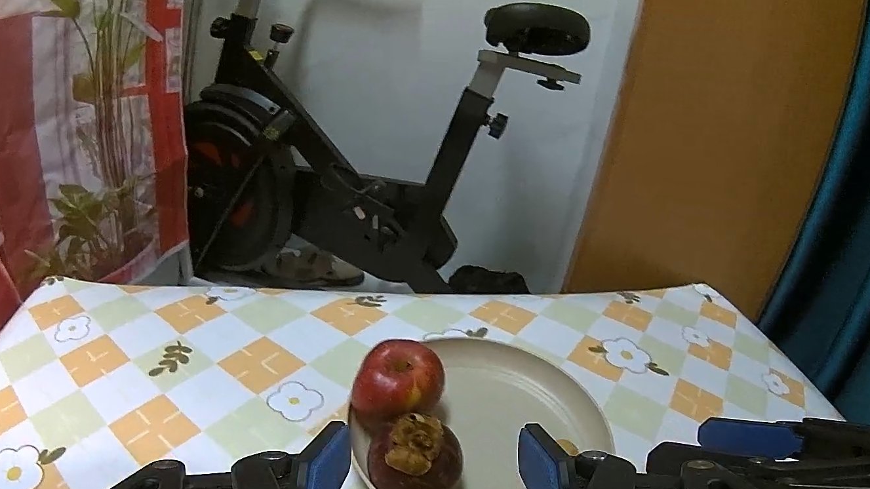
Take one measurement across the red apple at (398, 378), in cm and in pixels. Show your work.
Physical size ≈ 6.1 cm
Edge pixels: (351, 398), (441, 362)
Apparent size = √((441 − 351)² + (398 − 362)²) = 97 px
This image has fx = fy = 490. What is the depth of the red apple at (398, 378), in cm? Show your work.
Depth = focal length × physical size ÷ apparent size = 490 × 6.1 ÷ 97 = 30.8 cm
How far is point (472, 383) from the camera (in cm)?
36.8
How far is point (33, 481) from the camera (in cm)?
22.6
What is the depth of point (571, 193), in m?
1.125
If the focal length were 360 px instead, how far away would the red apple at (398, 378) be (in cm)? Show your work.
Depth = focal length × physical size ÷ apparent size = 360 × 6.1 ÷ 97 = 22.6 cm
